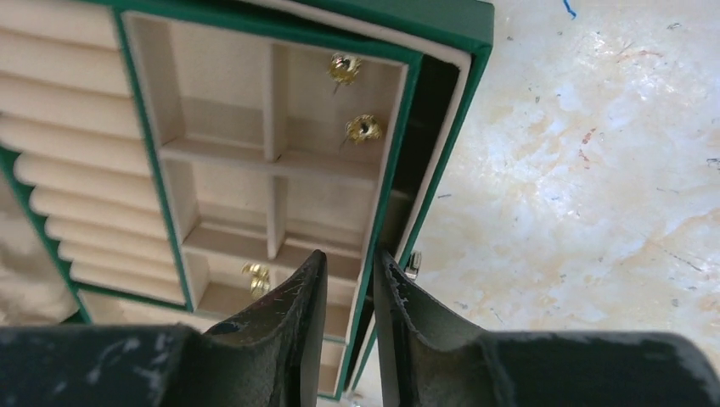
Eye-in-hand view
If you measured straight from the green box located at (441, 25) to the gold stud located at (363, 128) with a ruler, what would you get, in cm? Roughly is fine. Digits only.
4

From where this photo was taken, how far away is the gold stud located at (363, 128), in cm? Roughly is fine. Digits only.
13

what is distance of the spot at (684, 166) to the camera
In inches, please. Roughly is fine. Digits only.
6

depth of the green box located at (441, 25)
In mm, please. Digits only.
99

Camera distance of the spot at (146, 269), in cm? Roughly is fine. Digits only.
18

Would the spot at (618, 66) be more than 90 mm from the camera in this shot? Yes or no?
yes

